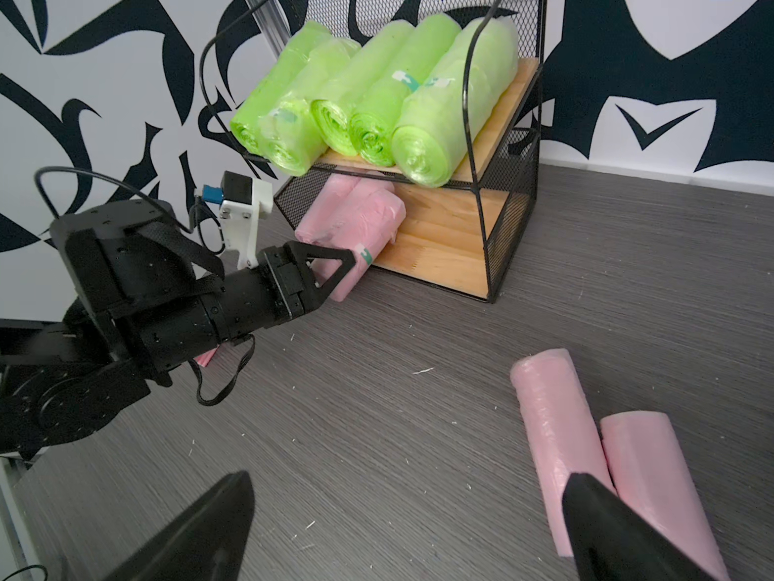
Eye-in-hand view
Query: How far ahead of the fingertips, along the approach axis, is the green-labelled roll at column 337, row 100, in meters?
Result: 0.250
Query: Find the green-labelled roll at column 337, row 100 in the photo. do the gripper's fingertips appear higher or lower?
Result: lower
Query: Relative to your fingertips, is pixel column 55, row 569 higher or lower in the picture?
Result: lower
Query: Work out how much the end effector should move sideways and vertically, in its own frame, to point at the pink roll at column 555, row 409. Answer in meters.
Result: 0.112 right and 0.105 down
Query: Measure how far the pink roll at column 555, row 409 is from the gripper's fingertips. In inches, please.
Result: 8.2
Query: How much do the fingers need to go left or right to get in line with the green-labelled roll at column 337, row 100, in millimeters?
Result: 65 left
